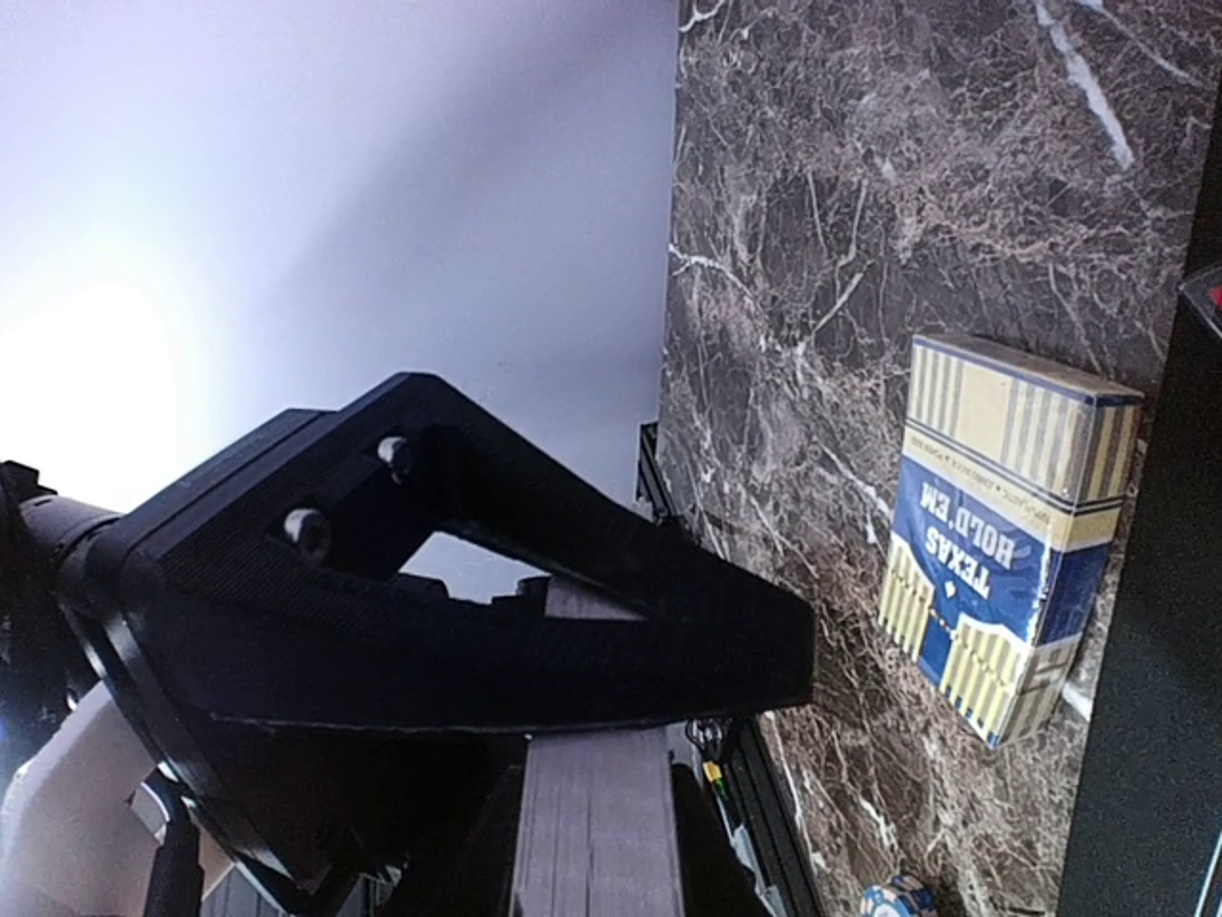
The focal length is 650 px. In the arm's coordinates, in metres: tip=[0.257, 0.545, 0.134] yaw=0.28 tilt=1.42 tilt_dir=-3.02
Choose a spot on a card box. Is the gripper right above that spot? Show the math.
Card box: pixel (1003, 535)
Where the gripper would land: (1112, 665)
Gap right in the image ≈ -0.030 m
Gap up in the image ≈ 0.021 m
Image right, in the arm's axes = (cos(yaw), sin(yaw)) = (cos(0.28), sin(0.28)) = (0.961, 0.276)
Image up, in the arm's axes = (-sin(yaw), cos(yaw)) = (-0.276, 0.961)
Move = gap right · image right + gap up · image up = -0.030 · (0.961, 0.276) + 0.021 · (-0.276, 0.961) = (-0.035, 0.012) m
New position = tip + move = (0.257, 0.545) + (-0.035, 0.012) = (0.222, 0.557) m
Length of the move = √((-0.035)² + 0.012²) = 0.037 m
Lined up (within 0.02 m)? 0.037 ≥ 0.02, so no
